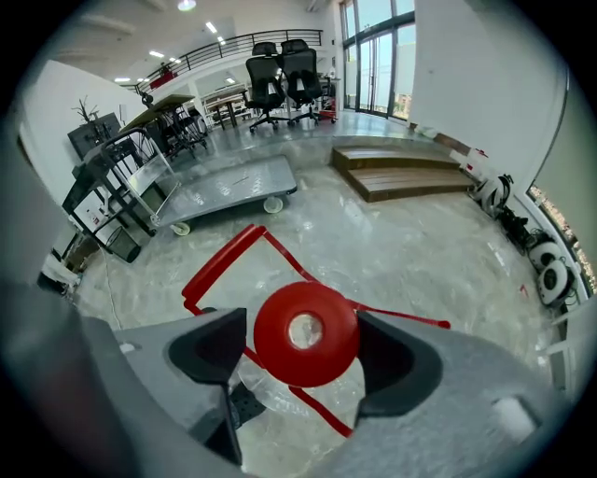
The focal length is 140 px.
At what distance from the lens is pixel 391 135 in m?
1.23

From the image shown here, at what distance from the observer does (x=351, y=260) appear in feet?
2.18

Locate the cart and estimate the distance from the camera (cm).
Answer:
(234, 194), 81.0 cm

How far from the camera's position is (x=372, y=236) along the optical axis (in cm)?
74.2

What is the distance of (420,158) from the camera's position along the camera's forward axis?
104.6cm

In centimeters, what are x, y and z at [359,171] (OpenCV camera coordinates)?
(48.6, -55.2, 103.1)

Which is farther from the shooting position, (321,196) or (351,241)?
(321,196)

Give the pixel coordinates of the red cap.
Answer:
(307,332)

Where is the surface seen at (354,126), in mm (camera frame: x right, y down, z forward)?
(730, -1522, 1531)

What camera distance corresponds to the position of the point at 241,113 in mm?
4385

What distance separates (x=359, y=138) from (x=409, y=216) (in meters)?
0.93

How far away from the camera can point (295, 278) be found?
0.63m

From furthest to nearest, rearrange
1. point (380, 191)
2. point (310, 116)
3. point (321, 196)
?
point (310, 116) > point (321, 196) > point (380, 191)

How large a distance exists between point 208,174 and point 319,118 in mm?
1976

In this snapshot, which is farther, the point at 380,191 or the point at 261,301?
the point at 380,191

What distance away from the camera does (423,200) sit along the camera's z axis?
0.92 m

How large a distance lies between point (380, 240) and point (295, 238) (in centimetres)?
47.6

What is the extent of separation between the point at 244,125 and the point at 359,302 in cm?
394.9

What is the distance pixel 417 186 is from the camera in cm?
87.1
